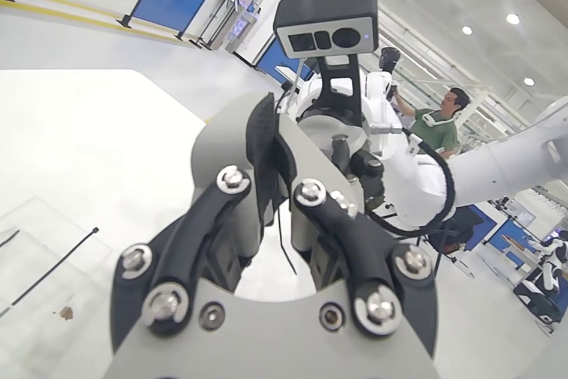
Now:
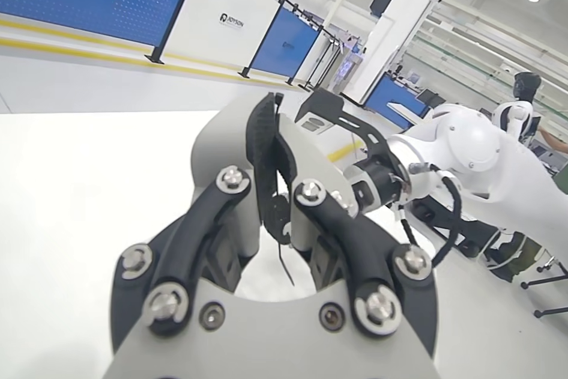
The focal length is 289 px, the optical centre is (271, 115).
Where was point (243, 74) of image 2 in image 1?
[123, 22]
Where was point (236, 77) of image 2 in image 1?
[114, 25]
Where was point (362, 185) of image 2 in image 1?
hidden
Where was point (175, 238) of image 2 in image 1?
on the gripper
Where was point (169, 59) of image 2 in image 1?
out of view
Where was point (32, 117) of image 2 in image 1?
out of view
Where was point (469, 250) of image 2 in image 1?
hidden
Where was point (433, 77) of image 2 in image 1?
hidden
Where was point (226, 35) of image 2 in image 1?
out of view
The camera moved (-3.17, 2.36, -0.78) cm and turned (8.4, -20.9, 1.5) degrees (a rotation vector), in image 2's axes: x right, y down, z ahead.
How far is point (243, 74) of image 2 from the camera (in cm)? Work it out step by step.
Match in image 1: (123, 22)
Lens distortion: small
Without the rotation = (123, 22) rotated by (-8.4, 20.9, -1.5) degrees = (241, 76)
Parallax in x = 241 - 243 = -2 px, too small to triangulate
Estimated depth ≈ 357.1 cm
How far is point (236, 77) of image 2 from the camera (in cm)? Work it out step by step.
Match in image 1: (114, 25)
Lens distortion: small
Without the rotation = (114, 25) rotated by (-8.4, 20.9, -1.5) degrees = (234, 80)
Parallax in y = 80 - 77 = 3 px, too small to triangulate
Estimated depth ≈ 355.9 cm
